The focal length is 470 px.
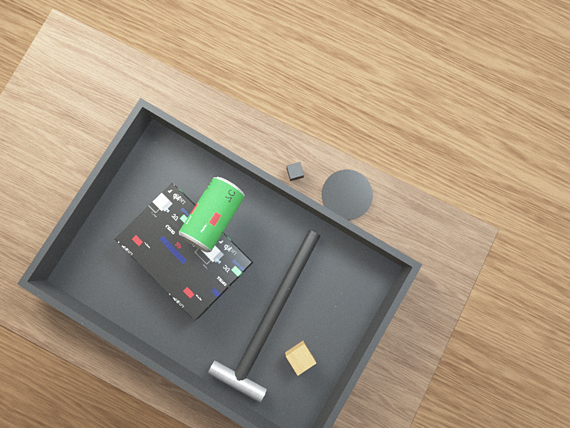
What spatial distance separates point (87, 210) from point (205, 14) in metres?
1.205

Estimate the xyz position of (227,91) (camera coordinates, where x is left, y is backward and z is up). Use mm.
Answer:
(219, -1792, 467)

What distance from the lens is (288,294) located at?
0.889 m

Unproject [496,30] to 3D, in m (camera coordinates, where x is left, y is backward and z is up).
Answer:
(-0.826, -1.840, 0.717)

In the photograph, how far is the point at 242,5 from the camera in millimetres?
1831

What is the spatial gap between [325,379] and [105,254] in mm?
483

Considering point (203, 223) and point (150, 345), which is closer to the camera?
point (203, 223)

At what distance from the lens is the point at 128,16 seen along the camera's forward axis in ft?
5.962

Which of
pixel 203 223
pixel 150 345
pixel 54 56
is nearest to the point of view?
pixel 203 223

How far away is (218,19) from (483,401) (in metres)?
1.719

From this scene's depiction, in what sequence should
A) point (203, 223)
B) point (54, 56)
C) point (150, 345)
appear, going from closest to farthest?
point (203, 223) → point (150, 345) → point (54, 56)

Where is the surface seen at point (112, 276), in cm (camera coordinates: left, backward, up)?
(33.2, -90.6, -12.1)

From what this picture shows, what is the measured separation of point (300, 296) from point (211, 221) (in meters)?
0.238

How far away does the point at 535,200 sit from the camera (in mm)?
1770

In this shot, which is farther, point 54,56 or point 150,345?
point 54,56

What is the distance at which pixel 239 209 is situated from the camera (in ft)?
3.036

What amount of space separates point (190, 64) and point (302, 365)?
1.330m

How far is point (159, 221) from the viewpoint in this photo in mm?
857

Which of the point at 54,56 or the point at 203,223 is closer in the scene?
the point at 203,223

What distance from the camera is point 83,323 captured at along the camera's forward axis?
2.709 ft

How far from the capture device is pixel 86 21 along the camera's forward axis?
1.811 metres

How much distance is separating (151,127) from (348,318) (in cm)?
54.0

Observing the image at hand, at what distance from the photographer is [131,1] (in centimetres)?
182.4
